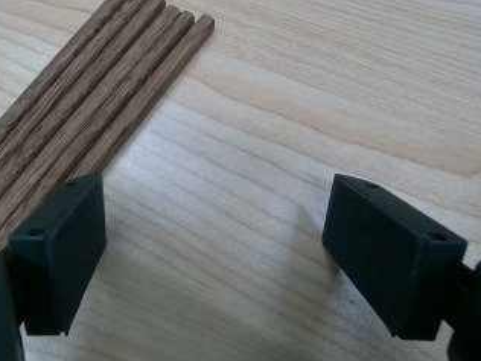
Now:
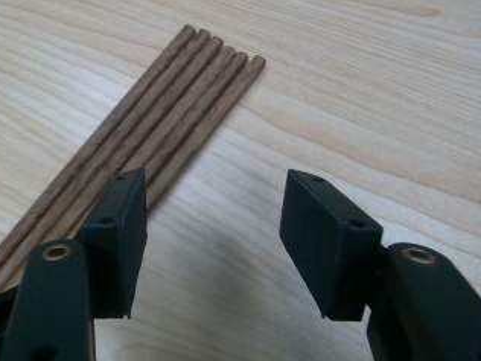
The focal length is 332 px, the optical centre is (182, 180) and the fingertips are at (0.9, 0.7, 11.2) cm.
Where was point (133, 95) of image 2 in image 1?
[55, 65]
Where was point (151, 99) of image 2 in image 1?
[77, 70]
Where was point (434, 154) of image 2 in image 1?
[410, 121]
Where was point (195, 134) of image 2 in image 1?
[128, 109]
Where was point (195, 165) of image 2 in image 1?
[130, 145]
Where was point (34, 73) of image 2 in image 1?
out of view
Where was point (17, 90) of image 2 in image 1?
out of view
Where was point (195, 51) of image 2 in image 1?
[131, 12]
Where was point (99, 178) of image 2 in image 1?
[9, 167]
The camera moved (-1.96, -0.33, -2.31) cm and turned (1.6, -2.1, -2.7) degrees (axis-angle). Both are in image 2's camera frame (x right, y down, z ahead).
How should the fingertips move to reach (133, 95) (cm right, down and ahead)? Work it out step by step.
In image 1: (55, 65)
Lens distortion: small
Corrected for the turn = (55, 65) rotated by (-1.6, 2.1, 2.7) degrees = (75, 71)
Parallax in x = 75 - 133 = -58 px
Pixels from centre = 75 - 182 = -107 px
Depth = (focal length * move right - pixels from centre * move ahead) / parallax = (332 * (-1.96) - (-107) * (-2.31)) / (-58) = (-650.72 - 247.17) / (-58) = -897.89 / (-58) = 15.5 cm
Right of the camera = (x - centre x) * depth / focal length = (133 - 182) * 15.5 / 332 = -2.3 cm
Down from the camera = (y - centre y) * depth / focal length = (95 - 180) * 15.5 / 332 = -4.0 cm
From the fingertips = (right, down, depth) - fingertips = (-2.3, -4.0, 15.5) - (0.9, 0.7, 11.2) = (-3.2, -4.7, 4.3) cm
Is that point where the fingertips would close? no
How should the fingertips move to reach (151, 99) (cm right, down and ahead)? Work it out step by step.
In image 1: (77, 70)
Lens distortion: small
Corrected for the turn = (77, 70) rotated by (-1.6, 2.1, 2.7) degrees = (96, 77)
Parallax in x = 96 - 151 = -55 px
Pixels from centre = 96 - 182 = -86 px
Depth = (focal length * move right - pixels from centre * move ahead) / parallax = (332 * (-1.96) - (-86) * (-2.31)) / (-55) = (-650.72 - 198.66) / (-55) = -849.38 / (-55) = 15.4 cm
Right of the camera = (x - centre x) * depth / focal length = (151 - 182) * 15.4 / 332 = -1.4 cm
Down from the camera = (y - centre y) * depth / focal length = (99 - 180) * 15.4 / 332 = -3.8 cm
From the fingertips = (right, down, depth) - fingertips = (-1.4, -3.8, 15.4) - (0.9, 0.7, 11.2) = (-2.3, -4.5, 4.2) cm
Is that point where the fingertips would close? no
